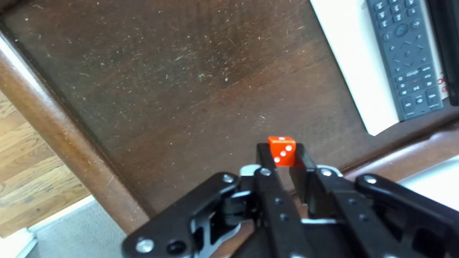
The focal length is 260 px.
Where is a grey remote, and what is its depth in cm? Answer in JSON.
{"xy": [405, 60], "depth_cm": 28.5}
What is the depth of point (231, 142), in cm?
34.5
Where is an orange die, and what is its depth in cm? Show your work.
Pixel: (282, 152)
Edge pixels: (282, 136), (282, 166)
Apparent size = 166 - 136 = 30 px
True size ~ 1.8 cm
Depth = focal length * true size / apparent size = 260 * 1.8 / 30 = 15.6 cm
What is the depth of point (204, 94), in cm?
32.2
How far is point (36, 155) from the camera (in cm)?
108.1
